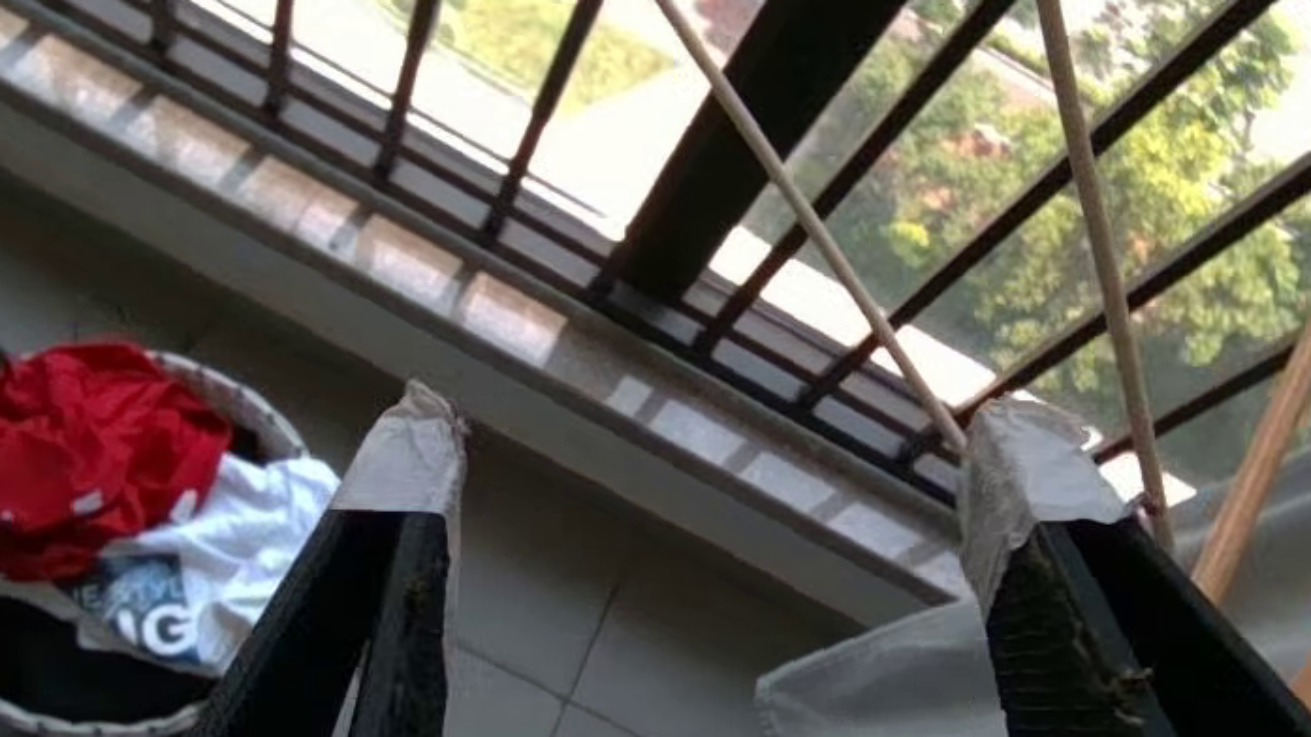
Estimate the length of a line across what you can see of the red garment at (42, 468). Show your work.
True size ≈ 18.0 cm
Opposite edges: (8, 369), (78, 572)
Apparent size = sqrt((78 - 8)^2 + (572 - 369)^2) = 215 px
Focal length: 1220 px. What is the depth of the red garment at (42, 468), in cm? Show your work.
Depth = focal length * true size / apparent size = 1220 * 18.0 / 215 = 102.1 cm
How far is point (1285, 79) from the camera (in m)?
0.804
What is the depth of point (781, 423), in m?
1.352
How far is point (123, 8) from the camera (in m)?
1.234
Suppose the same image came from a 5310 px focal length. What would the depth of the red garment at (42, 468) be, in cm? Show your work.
Depth = focal length * true size / apparent size = 5310 * 18.0 / 215 = 444.6 cm
